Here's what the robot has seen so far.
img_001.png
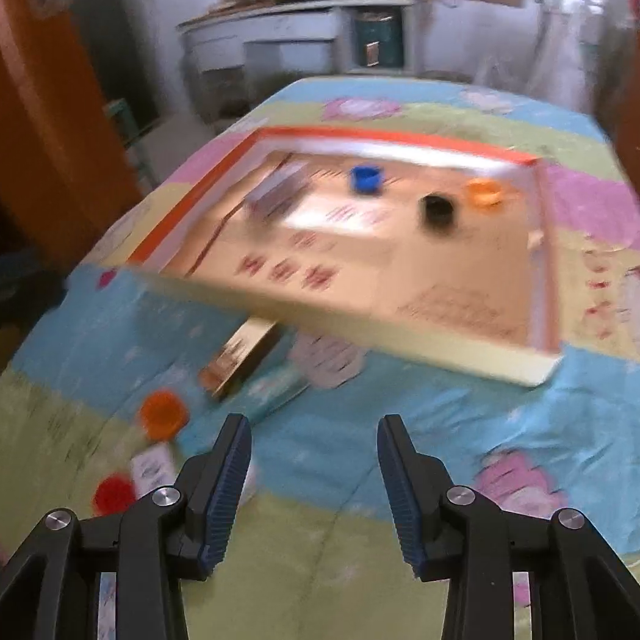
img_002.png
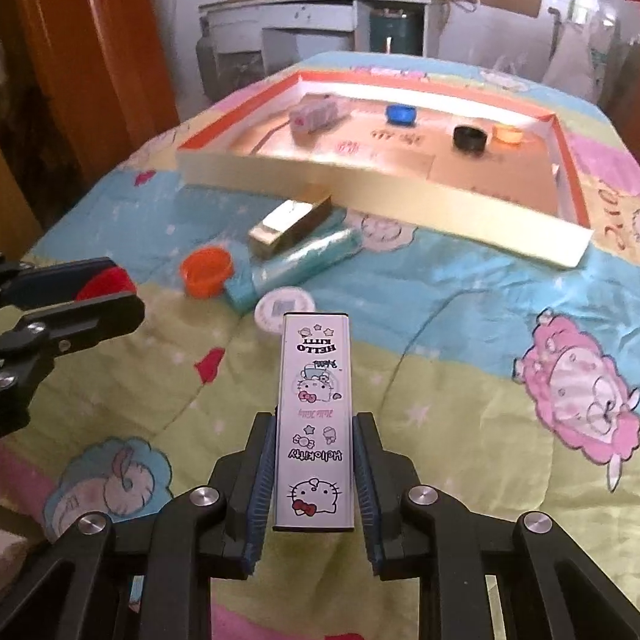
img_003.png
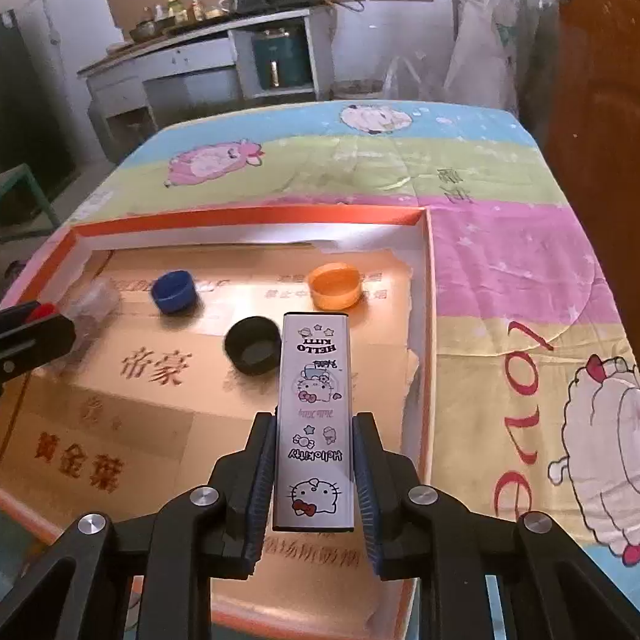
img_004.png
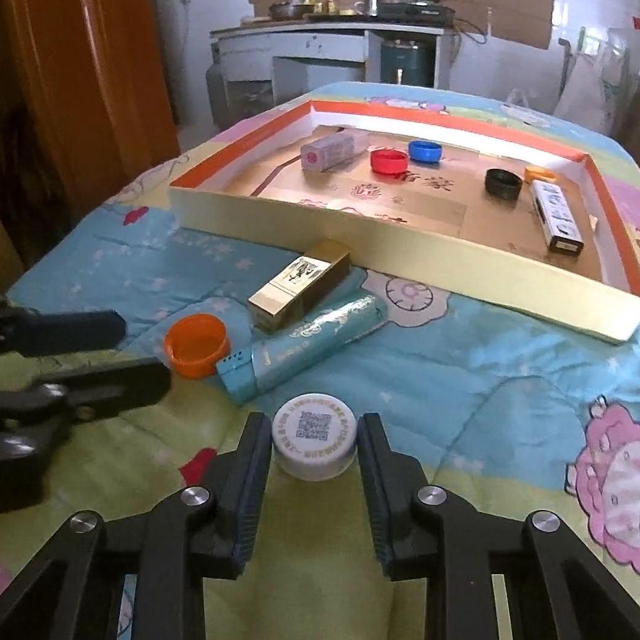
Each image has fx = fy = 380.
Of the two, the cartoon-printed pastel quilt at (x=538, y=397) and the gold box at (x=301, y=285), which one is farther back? the gold box
